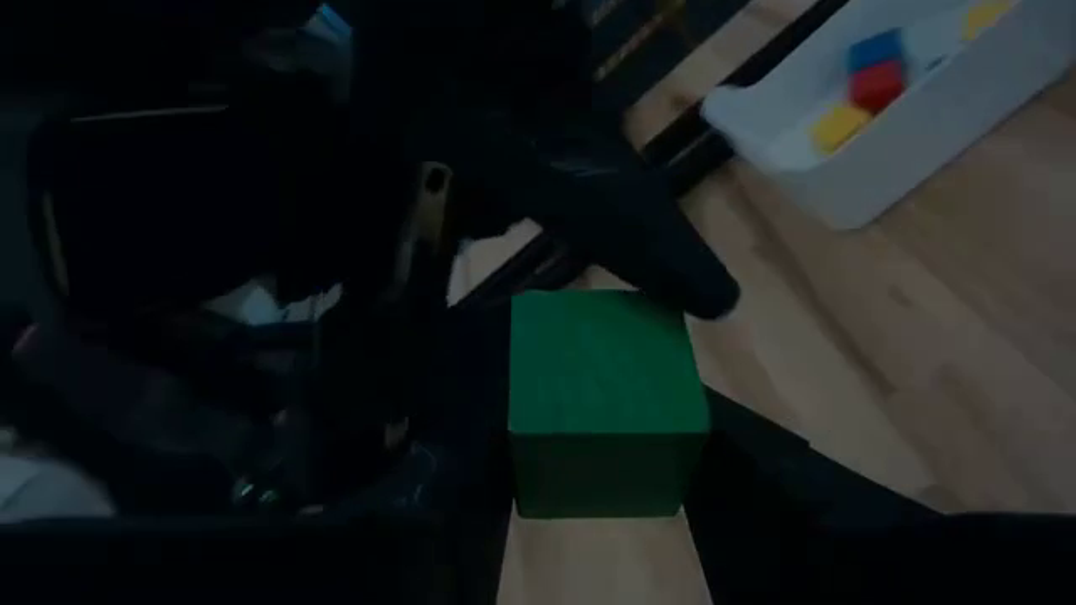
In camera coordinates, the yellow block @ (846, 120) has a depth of 38.8 centimeters.
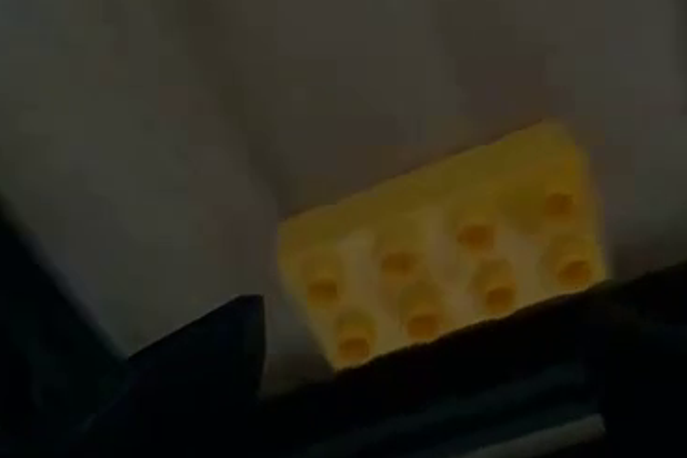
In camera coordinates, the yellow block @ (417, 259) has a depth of 12.6 centimeters.
